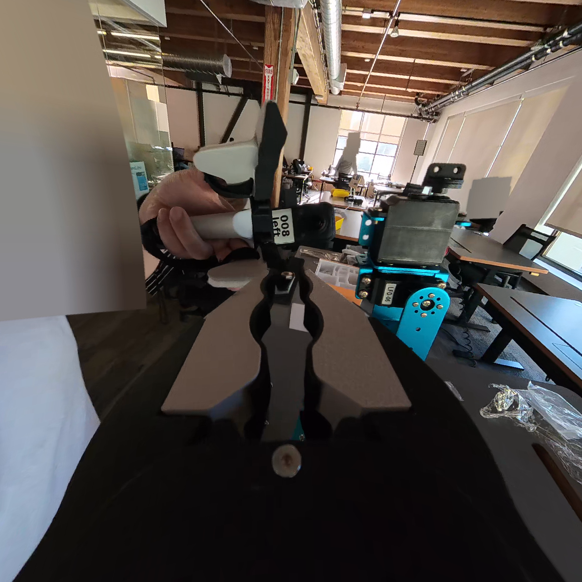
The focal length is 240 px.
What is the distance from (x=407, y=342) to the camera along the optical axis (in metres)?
0.16

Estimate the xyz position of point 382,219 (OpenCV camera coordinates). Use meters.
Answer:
(0.054, -0.043, 0.145)

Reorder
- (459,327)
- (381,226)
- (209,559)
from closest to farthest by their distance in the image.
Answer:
(209,559), (381,226), (459,327)

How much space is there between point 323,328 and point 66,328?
0.918 ft

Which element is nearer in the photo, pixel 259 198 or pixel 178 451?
pixel 178 451

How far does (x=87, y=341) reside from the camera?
181.1cm

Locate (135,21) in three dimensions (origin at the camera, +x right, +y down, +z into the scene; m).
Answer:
(-1.591, -2.760, 2.497)

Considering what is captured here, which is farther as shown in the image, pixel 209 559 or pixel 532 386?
pixel 532 386

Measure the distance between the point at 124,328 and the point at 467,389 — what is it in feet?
7.39

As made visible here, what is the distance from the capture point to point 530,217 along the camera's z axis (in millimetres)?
3944

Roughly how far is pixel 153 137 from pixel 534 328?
410.2 cm

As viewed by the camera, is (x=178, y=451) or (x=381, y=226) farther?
(x=381, y=226)

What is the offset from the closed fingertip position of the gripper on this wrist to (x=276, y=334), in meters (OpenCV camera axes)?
(-0.031, 0.109, 0.385)

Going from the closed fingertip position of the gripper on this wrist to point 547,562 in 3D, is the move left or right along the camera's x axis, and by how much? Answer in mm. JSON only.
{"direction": "right", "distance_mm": 45}

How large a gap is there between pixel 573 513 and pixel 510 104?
24.145 feet

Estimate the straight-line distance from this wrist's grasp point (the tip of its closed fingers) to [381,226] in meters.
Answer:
0.06

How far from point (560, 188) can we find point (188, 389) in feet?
17.82

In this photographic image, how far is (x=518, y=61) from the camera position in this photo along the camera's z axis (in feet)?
12.54

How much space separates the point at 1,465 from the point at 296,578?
10.79 inches

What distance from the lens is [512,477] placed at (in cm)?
34.0

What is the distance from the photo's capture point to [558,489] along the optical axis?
1.100 ft

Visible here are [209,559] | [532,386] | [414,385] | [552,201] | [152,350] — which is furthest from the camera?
[552,201]

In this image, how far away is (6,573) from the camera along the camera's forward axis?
19.1cm

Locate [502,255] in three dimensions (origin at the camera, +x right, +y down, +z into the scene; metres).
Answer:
(2.020, -0.334, 2.333)

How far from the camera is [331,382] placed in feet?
0.23

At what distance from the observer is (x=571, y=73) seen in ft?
12.04

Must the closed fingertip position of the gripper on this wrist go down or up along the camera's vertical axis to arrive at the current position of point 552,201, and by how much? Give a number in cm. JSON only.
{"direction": "up", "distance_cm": 131.1}
